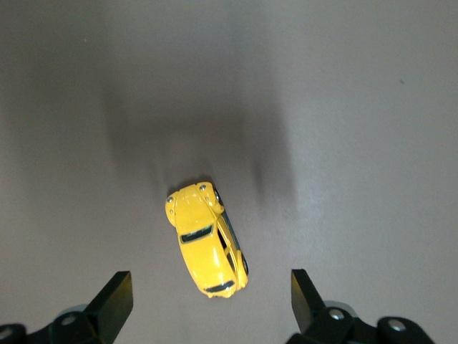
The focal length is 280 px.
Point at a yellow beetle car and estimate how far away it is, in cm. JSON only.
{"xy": [215, 261], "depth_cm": 22.1}
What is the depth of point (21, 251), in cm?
27.3
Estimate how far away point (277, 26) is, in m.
0.227
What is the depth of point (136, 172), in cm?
25.6
